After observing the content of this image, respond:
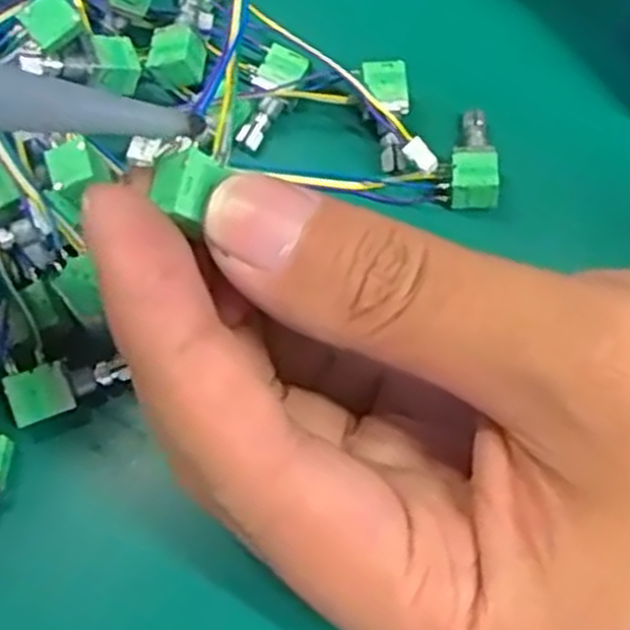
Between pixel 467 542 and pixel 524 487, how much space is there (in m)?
0.012

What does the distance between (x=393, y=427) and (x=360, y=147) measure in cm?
8.6

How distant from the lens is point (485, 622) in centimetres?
11.6

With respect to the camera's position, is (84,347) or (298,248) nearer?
(298,248)

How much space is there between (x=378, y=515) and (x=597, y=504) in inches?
1.23

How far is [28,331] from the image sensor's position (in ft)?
0.607

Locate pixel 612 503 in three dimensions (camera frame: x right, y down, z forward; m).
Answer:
(0.042, 0.027, 0.114)

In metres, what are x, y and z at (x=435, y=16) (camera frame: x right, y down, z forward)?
(0.035, -0.087, 0.228)

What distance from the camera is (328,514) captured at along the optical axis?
0.379 ft

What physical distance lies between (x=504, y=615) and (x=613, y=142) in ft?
0.482

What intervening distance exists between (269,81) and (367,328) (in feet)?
0.356

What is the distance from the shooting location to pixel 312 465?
4.61 inches

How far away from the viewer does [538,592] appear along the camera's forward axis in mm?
116

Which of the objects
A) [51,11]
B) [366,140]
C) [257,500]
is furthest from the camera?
[366,140]

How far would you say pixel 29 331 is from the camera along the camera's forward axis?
0.605 ft

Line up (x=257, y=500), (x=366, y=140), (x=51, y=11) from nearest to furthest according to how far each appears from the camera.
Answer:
1. (x=257, y=500)
2. (x=51, y=11)
3. (x=366, y=140)

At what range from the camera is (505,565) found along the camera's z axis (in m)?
0.118

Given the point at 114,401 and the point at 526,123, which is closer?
the point at 114,401

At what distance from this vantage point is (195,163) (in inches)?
4.98

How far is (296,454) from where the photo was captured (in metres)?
0.117

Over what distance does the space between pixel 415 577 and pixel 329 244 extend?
0.165 feet

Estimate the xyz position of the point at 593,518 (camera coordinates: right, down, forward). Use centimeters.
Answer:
(4.0, 2.9, 11.4)

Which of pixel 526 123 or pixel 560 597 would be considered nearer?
pixel 560 597
